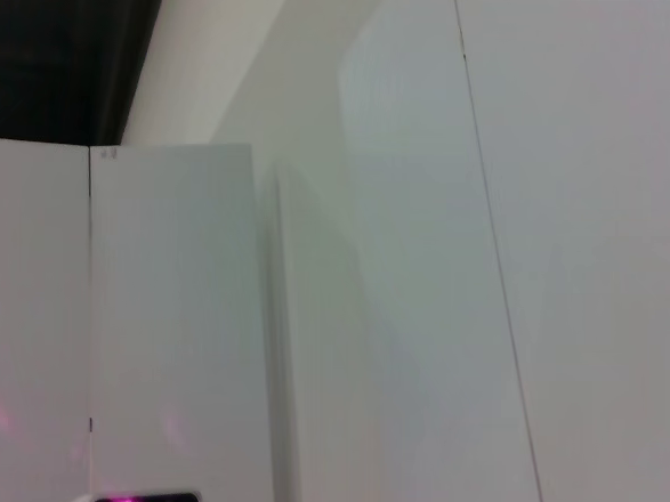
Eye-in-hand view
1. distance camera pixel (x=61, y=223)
1.44 m.
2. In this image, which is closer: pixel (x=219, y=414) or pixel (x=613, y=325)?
Pixel (x=613, y=325).
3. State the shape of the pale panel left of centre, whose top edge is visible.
It looks like a flat, upright rectangle.
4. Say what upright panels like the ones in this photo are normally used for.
Enclosing or dividing a space
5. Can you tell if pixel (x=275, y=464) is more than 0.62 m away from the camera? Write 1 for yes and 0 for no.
1
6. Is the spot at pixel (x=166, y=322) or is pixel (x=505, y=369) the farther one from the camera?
The spot at pixel (x=166, y=322).
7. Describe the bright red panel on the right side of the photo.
The panel on the right isn't bright red; it is a plain, pale greyish white.
